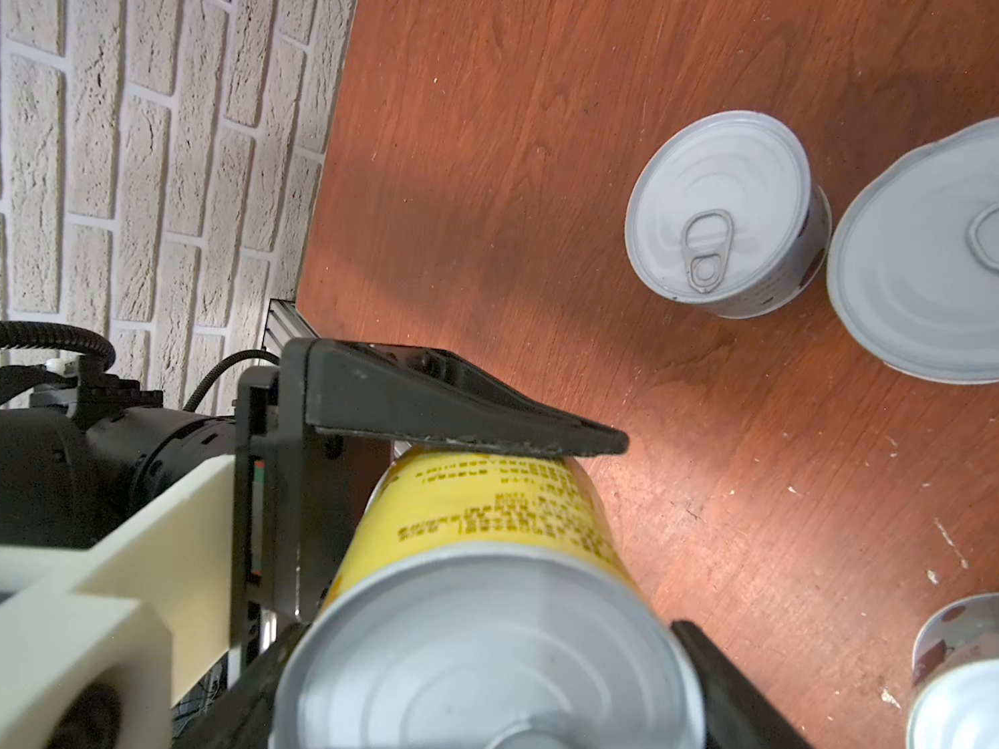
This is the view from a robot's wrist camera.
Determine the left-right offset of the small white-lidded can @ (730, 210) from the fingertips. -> 105 mm right
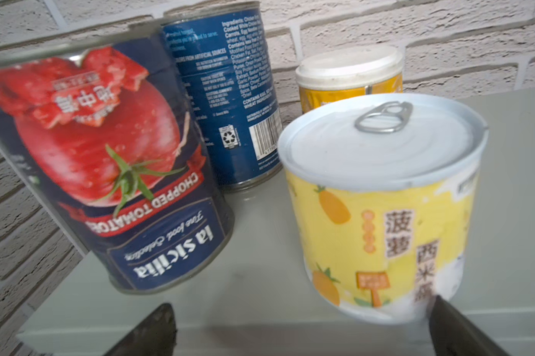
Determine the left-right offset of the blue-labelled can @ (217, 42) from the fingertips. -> 48 mm left
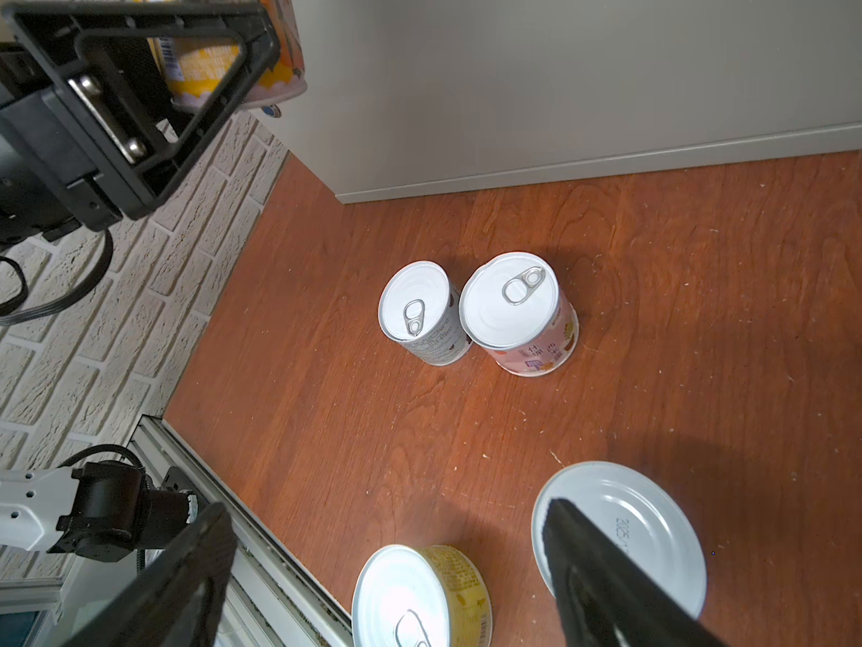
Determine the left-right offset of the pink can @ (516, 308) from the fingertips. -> 97 mm right
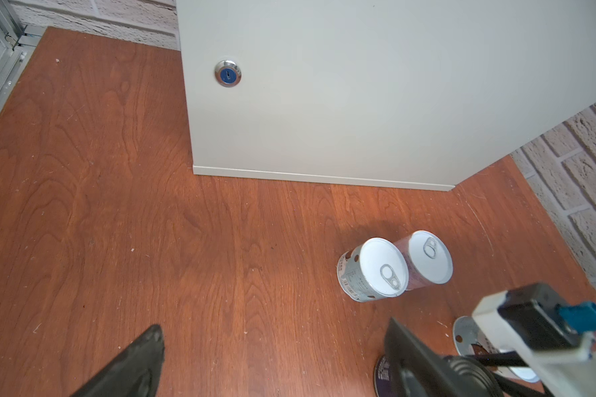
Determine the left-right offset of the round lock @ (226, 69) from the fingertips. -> 44 mm left
